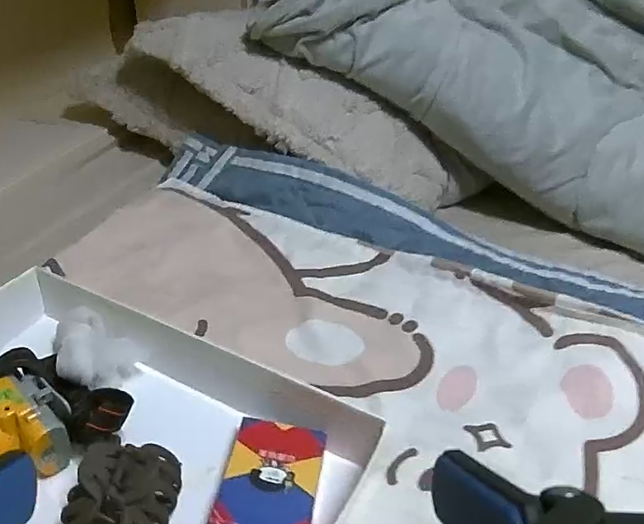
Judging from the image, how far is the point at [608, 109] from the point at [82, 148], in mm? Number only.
662
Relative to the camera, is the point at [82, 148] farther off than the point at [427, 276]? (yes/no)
Yes.
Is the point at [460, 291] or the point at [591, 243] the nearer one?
point at [460, 291]
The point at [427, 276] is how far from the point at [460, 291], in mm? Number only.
36
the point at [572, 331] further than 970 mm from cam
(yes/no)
No.
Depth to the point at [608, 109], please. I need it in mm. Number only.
652
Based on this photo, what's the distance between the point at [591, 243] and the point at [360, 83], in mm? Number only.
318
